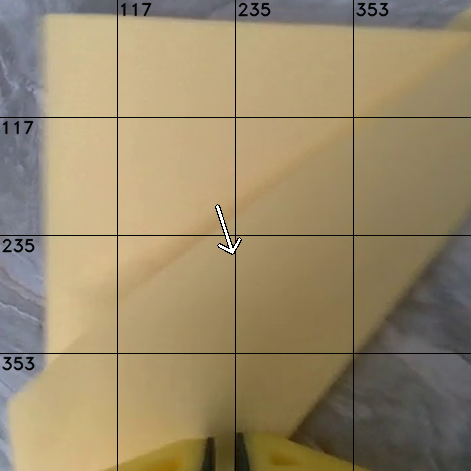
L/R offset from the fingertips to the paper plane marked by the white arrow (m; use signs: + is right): +0.001
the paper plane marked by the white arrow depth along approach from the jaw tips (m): 0.009
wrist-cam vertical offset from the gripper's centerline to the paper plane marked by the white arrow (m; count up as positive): +0.037
